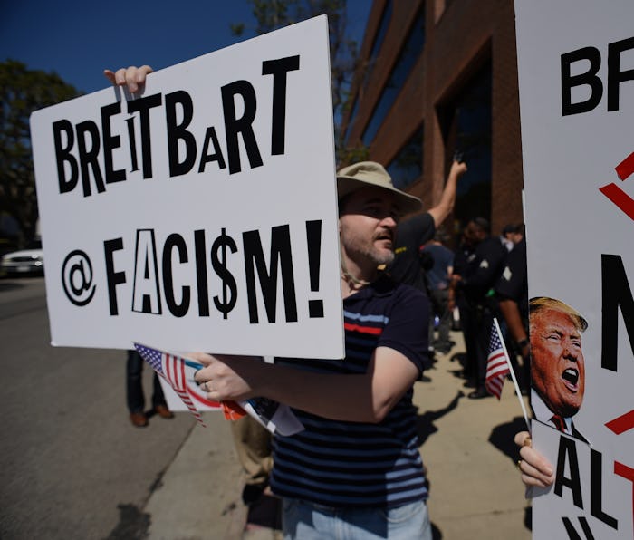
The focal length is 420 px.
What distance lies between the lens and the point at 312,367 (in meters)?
1.40

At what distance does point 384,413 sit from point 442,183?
13.3 meters

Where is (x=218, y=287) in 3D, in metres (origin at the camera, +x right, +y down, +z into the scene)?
(-0.25, 0.05, 1.08)

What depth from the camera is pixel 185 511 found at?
117 inches

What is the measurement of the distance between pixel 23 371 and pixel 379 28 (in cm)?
2378

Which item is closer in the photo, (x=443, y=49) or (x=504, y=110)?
(x=504, y=110)

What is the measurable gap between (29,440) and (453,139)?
1276cm

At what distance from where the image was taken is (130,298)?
122 cm

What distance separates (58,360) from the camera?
21.7 ft

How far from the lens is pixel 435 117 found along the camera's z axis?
1345 cm

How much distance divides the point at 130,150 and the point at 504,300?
3143 mm

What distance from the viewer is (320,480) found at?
1320 mm

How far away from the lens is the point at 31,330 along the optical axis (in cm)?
853

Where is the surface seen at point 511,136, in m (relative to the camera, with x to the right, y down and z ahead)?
(3.63, -2.50, 7.88)

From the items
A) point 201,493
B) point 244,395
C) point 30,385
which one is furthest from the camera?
point 30,385

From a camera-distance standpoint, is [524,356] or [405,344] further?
[524,356]

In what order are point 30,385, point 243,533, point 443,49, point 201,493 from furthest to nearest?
point 443,49 → point 30,385 → point 201,493 → point 243,533

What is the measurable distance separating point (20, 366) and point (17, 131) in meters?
23.6

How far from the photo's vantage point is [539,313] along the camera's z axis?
0.93 m

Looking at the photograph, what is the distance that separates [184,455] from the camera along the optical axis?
3.83 m

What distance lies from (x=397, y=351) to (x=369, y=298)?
24 cm

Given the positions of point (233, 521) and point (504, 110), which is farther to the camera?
point (504, 110)

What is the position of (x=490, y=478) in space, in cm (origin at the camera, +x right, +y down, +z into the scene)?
(127, 153, 310)
